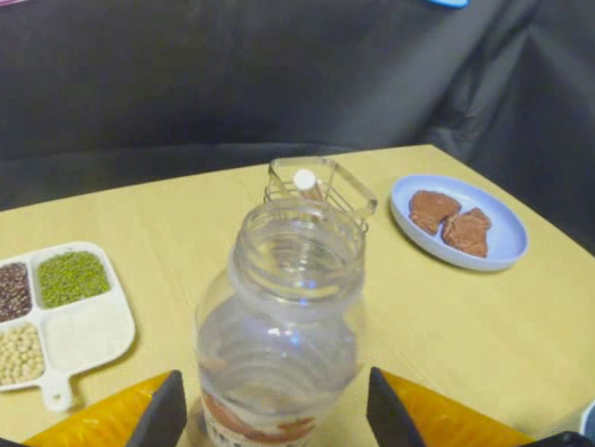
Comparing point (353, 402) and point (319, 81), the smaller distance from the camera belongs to point (353, 402).
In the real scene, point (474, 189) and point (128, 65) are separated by 20.7 inches, point to point.
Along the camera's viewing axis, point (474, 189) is 19.9 inches out.
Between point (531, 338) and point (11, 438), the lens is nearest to point (11, 438).
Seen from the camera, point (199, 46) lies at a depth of 18.1 inches.
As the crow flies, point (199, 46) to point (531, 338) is 23.1 inches.
